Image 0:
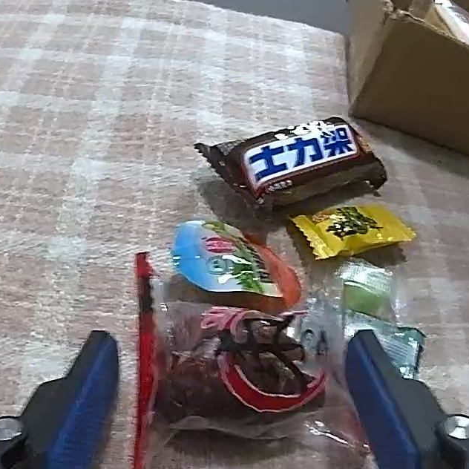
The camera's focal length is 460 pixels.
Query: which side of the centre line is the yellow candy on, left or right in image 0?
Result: Right
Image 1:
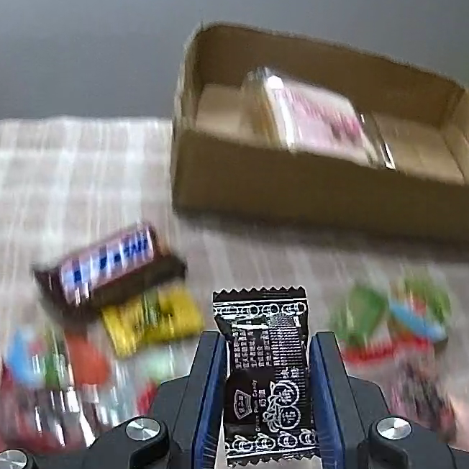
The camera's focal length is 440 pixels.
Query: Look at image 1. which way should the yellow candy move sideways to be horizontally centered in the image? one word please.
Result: Right
